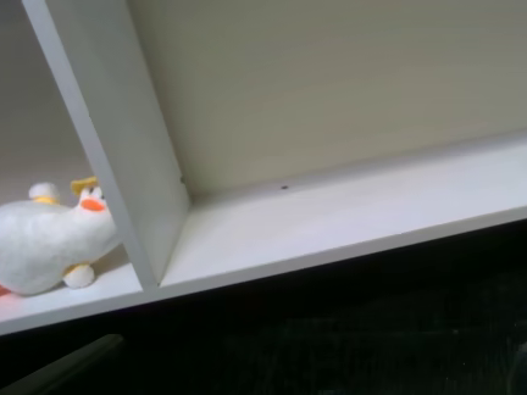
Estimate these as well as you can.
Q: Move the end effector until it points at the white divider at (83, 28) — how far in each direction, sideways and vertical in mm?
A: 167mm to the left, then 63mm up
Q: Looking at the gripper, is the white duck plush at (43, 238) off to its left or its right?
A: left
Q: How far is the white duck plush at (43, 238) in front of your fingers, counting only the gripper's forward direction in mm?
A: 188mm
Q: If the hand keeps moving straight where it points, how far until the fingertips are level with the white divider at (83, 28) in mm?
A: 225mm
